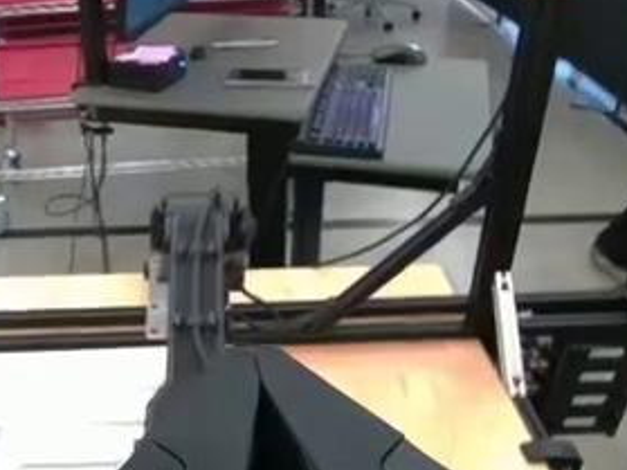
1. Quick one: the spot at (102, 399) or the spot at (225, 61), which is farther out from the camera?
The spot at (225, 61).
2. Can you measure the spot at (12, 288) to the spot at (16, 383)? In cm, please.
25.8 centimetres.
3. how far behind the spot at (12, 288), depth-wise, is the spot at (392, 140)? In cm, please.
34.4 centimetres.
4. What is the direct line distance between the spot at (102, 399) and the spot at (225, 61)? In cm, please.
89.1 centimetres.
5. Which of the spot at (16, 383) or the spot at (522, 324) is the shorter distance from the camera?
The spot at (16, 383).
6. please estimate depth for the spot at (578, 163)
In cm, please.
351.7 centimetres.
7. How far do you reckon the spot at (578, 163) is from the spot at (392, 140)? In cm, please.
238.2 centimetres.
